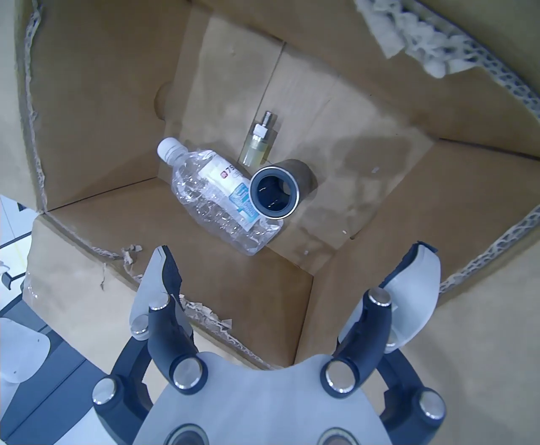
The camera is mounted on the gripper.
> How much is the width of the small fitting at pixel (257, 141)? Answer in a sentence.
To fit around the small fitting at pixel (257, 141), the fingers should spread 35 mm.
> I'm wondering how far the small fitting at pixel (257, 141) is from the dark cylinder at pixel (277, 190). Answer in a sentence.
As the crow flies, the dark cylinder at pixel (277, 190) to the small fitting at pixel (257, 141) is 66 mm.
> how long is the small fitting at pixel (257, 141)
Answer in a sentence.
The length of the small fitting at pixel (257, 141) is about 73 mm.
